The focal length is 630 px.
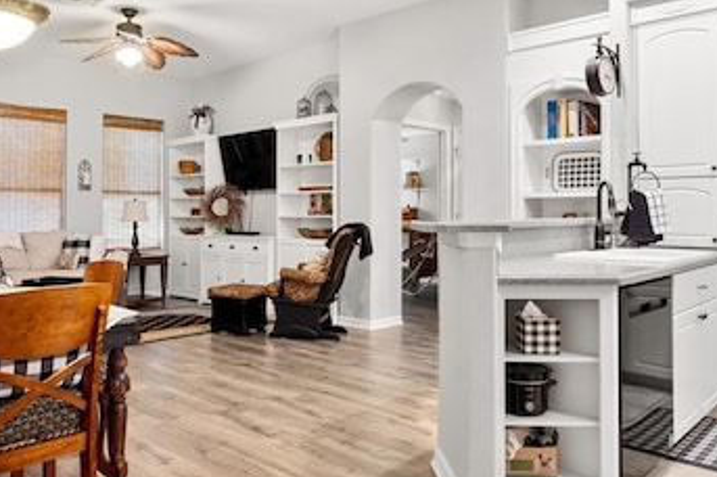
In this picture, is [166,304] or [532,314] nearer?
[532,314]

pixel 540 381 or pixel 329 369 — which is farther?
pixel 329 369

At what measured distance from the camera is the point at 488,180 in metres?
5.39

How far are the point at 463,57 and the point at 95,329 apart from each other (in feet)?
14.6

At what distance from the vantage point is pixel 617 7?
4521mm

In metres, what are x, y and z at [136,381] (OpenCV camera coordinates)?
(-1.54, 0.99, 4.29)

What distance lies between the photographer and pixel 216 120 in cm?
872

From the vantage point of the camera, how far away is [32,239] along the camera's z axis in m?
7.06

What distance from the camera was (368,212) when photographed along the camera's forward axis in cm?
638

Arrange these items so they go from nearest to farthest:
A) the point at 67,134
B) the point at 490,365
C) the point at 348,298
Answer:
1. the point at 490,365
2. the point at 348,298
3. the point at 67,134

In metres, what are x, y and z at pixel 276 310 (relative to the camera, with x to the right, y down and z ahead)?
(-0.80, 0.69, 6.03)

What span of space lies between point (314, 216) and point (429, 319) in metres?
1.74

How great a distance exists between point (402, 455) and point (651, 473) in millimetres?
1095

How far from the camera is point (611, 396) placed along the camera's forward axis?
2.43m

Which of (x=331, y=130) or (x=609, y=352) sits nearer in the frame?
(x=609, y=352)

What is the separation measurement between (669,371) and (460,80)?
3395mm

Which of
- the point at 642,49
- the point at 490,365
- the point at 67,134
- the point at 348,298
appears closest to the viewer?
the point at 490,365

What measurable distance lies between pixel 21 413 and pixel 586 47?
14.8ft

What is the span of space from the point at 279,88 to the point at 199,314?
2.93 metres

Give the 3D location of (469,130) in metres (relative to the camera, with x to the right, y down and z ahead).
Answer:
(0.96, -0.94, 5.56)

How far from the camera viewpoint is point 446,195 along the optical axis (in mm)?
8274

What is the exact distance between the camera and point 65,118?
7.89 meters

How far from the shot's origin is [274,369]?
470cm
